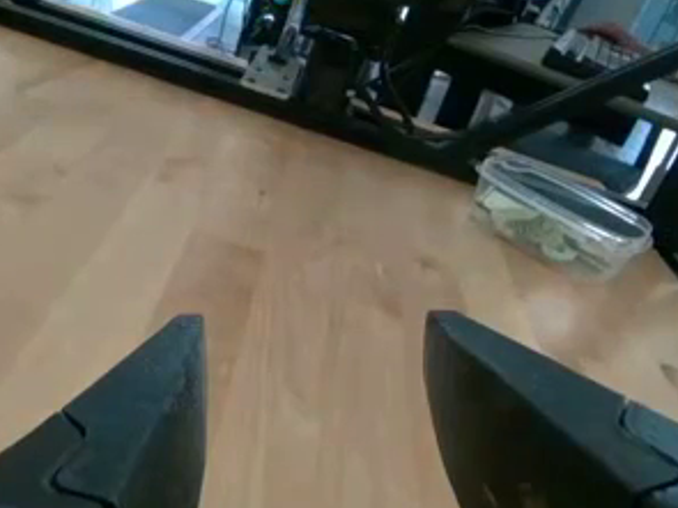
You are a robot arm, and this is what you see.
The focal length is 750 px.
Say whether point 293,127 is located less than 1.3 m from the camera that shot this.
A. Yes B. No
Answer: A
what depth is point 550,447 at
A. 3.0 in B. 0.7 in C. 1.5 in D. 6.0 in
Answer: A
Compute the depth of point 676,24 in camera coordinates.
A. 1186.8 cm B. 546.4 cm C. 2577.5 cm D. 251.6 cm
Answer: D
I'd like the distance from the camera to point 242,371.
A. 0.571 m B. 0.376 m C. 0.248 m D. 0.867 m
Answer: B
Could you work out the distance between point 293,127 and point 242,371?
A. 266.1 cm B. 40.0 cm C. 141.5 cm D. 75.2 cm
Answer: B
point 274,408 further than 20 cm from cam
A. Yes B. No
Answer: A
